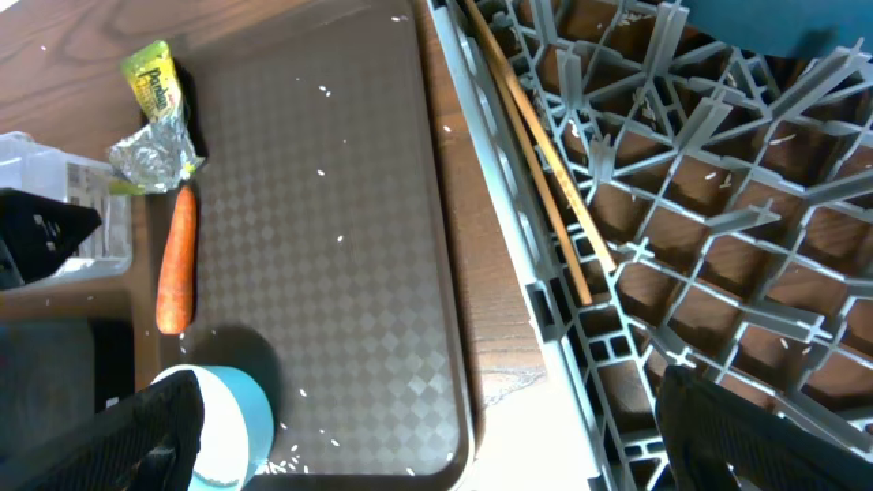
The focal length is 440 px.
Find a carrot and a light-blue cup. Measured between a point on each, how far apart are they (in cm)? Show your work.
Carrot: pixel (175, 259), depth: about 40.5 cm
Light-blue cup: pixel (225, 423), depth: about 37.2 cm
Gap across the image: about 15.0 cm
Depth gap = 40.5 - 37.2 = 3.3 cm
Total distance = sqrt(gap across the image^2 + depth gap^2) = sqrt(15.0^2 + 3.3^2) = 15.4 cm
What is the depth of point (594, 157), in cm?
24.4
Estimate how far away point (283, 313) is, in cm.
38.5
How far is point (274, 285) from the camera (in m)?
0.389
